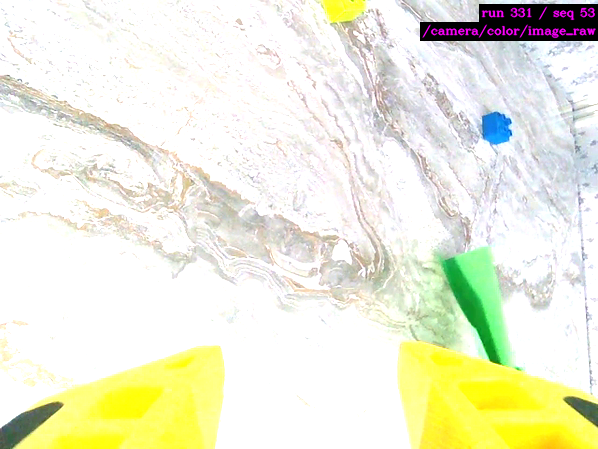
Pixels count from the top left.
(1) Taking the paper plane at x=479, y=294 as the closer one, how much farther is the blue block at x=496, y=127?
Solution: I'd say 80 millimeters.
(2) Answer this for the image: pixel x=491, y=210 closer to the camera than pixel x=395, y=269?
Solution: No.
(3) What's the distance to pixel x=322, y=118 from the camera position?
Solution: I'd say 300 millimeters.
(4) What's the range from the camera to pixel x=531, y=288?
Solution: 506 millimeters, roughly.
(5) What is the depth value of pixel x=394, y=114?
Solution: Pixel x=394, y=114 sits about 360 millimeters away.
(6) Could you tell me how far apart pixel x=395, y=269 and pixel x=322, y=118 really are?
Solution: The distance is about 149 millimeters.
